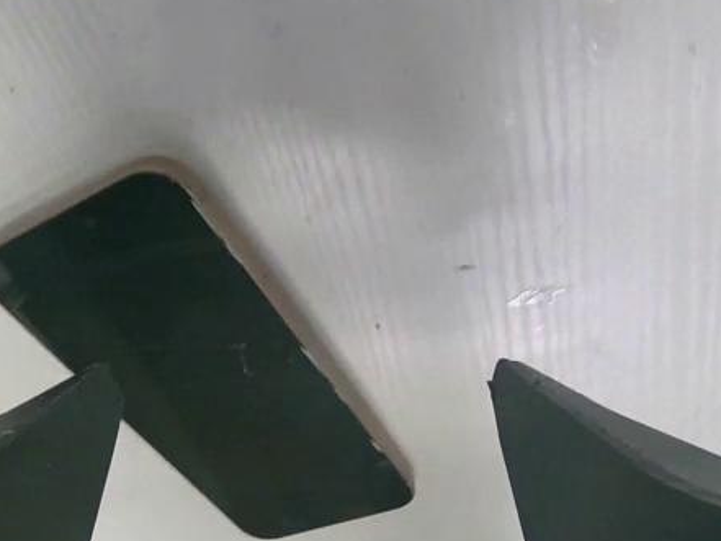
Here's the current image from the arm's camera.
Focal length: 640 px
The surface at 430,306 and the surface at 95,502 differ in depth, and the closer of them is the surface at 95,502.
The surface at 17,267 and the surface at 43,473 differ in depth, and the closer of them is the surface at 43,473.
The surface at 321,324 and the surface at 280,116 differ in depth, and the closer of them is the surface at 280,116.
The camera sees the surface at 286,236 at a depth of 0.181 metres.
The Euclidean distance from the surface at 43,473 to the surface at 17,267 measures 0.094 metres.
